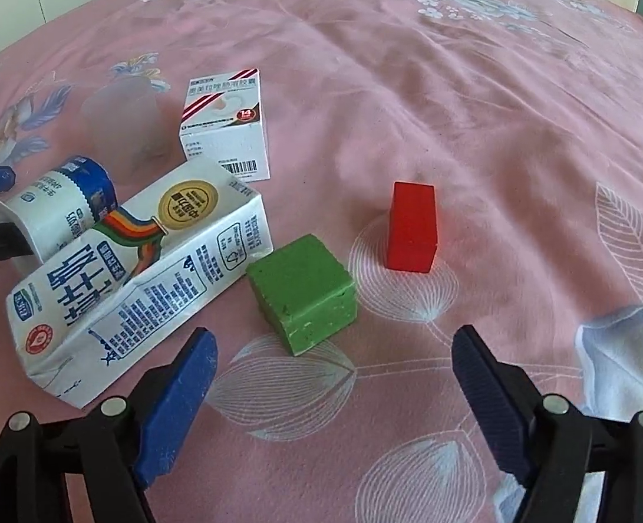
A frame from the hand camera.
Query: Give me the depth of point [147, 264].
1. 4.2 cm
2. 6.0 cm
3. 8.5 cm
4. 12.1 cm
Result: 4. 12.1 cm
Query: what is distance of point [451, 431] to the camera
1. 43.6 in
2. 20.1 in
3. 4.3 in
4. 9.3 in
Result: 3. 4.3 in
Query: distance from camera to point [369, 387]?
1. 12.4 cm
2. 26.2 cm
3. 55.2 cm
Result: 1. 12.4 cm
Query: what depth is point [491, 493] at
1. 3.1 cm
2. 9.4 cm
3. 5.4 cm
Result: 2. 9.4 cm
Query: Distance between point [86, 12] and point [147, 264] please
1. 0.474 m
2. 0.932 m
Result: 2. 0.932 m
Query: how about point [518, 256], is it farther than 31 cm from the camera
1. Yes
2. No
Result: 2. No
